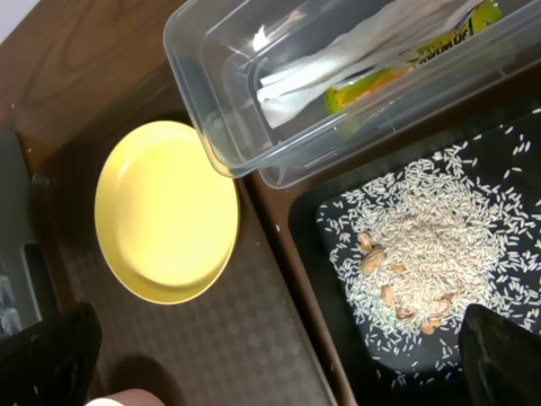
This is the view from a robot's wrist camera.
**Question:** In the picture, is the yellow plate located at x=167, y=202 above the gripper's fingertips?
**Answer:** Yes.

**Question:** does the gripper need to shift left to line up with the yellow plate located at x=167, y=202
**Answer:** Yes.

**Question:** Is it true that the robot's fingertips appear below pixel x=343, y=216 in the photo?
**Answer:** Yes.

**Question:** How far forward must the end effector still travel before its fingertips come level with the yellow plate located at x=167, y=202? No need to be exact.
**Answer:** Roughly 28 centimeters.

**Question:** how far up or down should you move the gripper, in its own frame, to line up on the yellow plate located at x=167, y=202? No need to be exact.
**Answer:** Down: 9 centimeters.

